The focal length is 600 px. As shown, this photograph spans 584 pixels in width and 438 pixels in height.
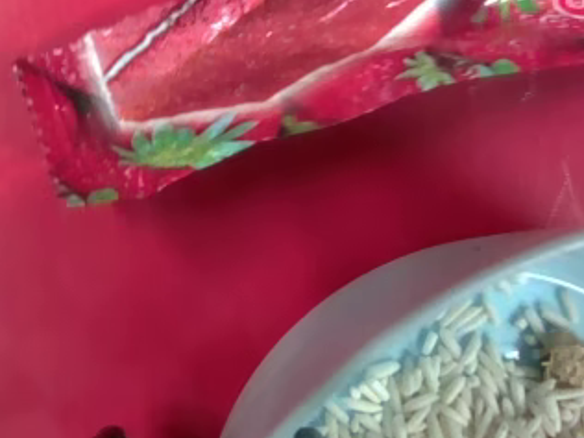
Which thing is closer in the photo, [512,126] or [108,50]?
[108,50]

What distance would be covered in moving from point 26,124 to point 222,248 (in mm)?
39

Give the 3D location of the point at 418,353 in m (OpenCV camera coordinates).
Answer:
(0.021, 0.023, 0.106)

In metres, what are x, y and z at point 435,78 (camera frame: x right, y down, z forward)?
(0.020, -0.020, 0.092)

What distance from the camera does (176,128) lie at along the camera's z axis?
0.084m

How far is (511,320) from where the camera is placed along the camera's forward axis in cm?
10.9

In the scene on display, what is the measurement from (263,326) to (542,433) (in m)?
0.051

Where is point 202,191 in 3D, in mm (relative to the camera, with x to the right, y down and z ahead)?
(-15, -5, 101)

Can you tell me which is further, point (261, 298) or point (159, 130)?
point (261, 298)

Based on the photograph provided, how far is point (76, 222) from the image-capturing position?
0.319ft

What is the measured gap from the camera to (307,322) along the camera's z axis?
0.105m

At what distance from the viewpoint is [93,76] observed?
0.290 ft

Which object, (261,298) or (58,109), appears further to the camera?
(261,298)

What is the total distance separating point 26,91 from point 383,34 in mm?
58

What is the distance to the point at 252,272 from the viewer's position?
10.5cm

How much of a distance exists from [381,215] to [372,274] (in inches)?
0.41

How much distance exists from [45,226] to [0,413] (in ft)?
0.113

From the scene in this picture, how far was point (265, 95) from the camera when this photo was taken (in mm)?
88

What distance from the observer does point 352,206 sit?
107mm

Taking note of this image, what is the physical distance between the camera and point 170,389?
104 millimetres

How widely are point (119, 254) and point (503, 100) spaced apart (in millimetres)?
72
